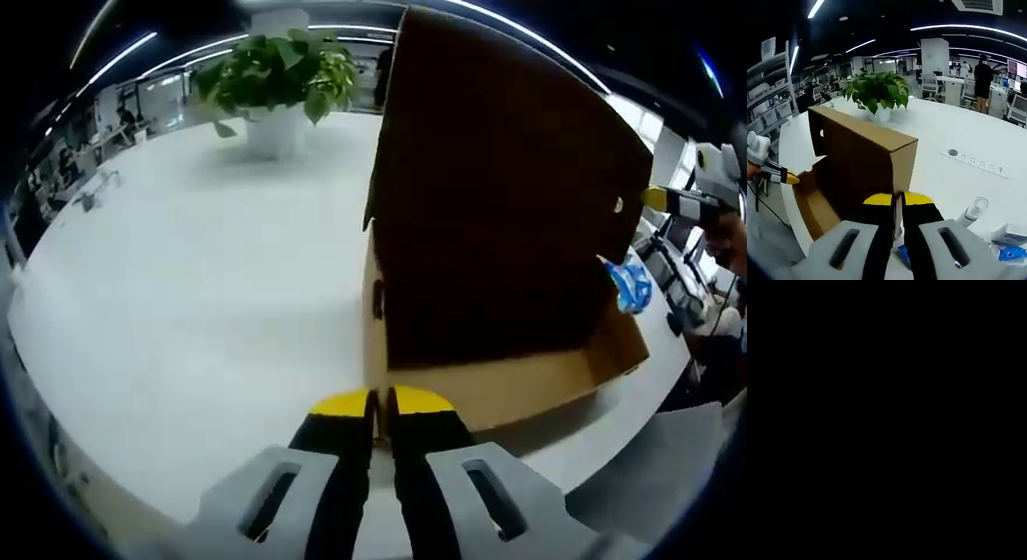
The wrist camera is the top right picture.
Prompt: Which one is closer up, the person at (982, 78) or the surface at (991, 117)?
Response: The surface at (991, 117).

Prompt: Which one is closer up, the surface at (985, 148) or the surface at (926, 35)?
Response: The surface at (985, 148).

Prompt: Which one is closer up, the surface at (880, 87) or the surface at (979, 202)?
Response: The surface at (979, 202).

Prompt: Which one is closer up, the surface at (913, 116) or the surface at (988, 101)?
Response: The surface at (913, 116).

